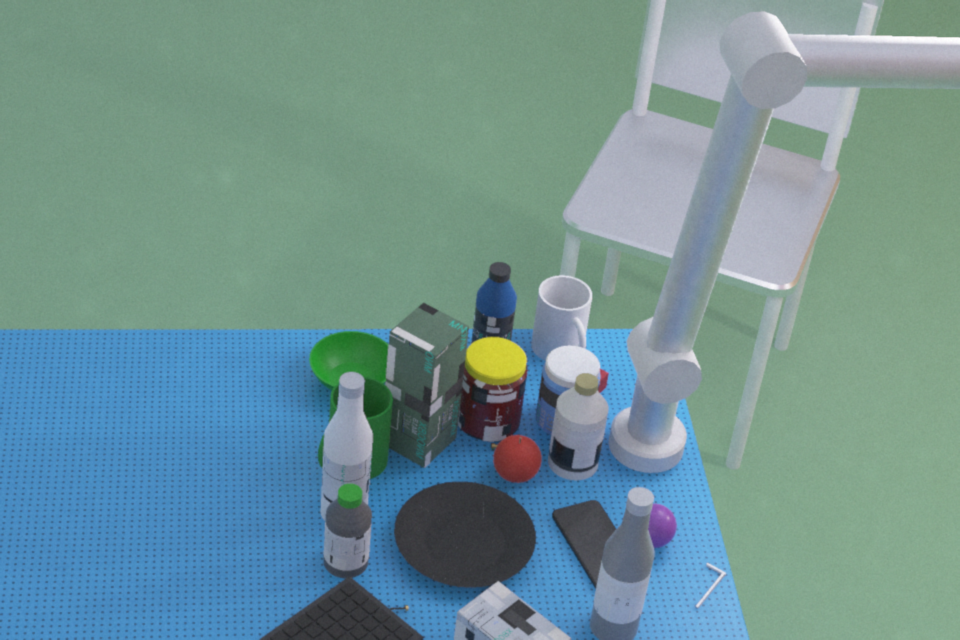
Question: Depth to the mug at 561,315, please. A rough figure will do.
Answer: 2.6 m

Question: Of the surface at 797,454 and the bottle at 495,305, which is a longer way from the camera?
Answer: the surface at 797,454

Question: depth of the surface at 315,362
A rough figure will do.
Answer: 2.6 m

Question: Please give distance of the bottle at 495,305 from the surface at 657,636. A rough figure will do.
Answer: 0.5 m

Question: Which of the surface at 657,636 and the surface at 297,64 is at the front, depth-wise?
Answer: the surface at 657,636

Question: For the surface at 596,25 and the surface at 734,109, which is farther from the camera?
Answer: the surface at 596,25

